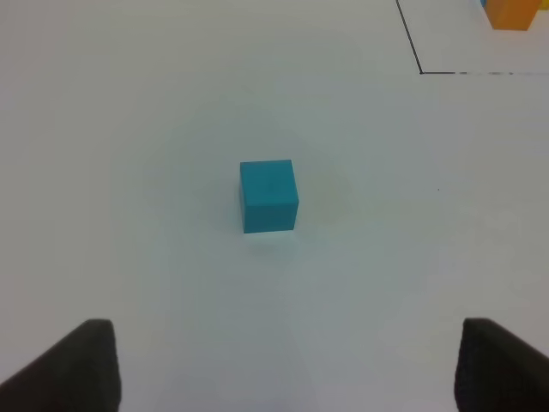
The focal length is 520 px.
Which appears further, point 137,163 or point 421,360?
point 137,163

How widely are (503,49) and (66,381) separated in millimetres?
559

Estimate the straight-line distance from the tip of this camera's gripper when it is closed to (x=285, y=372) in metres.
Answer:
0.23

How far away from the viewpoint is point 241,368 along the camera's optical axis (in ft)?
1.13

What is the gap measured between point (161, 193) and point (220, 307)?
0.11 meters

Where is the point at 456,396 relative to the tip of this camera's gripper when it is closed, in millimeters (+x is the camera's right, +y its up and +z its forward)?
(39, -14, 1)

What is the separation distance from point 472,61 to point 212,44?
10.28 inches

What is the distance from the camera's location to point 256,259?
1.272 ft

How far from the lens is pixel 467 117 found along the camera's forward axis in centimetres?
48.5

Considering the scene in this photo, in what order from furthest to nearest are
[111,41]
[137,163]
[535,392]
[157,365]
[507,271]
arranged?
[111,41]
[137,163]
[507,271]
[157,365]
[535,392]

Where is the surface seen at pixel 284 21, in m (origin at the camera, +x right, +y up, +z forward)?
(0.005, 0.194, 0.542)

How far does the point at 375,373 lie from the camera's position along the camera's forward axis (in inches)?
13.69

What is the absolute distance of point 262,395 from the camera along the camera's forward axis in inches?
13.17

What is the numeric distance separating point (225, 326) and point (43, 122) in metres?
0.24

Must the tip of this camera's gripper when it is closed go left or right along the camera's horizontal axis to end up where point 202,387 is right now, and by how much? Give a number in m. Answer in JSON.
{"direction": "left", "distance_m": 0.052}

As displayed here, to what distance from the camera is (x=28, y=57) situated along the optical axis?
1.594 feet

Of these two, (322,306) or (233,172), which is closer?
(322,306)

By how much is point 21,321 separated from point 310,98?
30.0 cm

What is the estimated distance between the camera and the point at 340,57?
0.52 metres

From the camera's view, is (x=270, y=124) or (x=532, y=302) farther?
(x=270, y=124)

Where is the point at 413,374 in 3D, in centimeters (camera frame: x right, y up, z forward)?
(8.9, -11.0, 34.9)

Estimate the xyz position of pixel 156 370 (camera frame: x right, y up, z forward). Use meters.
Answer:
(-0.079, -0.104, 0.338)

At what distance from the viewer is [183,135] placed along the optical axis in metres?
0.45

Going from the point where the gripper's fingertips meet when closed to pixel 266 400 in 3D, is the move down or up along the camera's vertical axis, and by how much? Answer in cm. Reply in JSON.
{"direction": "down", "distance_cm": 9.1}

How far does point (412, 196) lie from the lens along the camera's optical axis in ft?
1.41

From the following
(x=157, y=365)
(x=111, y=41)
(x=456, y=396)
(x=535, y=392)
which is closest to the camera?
(x=535, y=392)

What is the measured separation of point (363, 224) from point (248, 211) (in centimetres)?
9.7
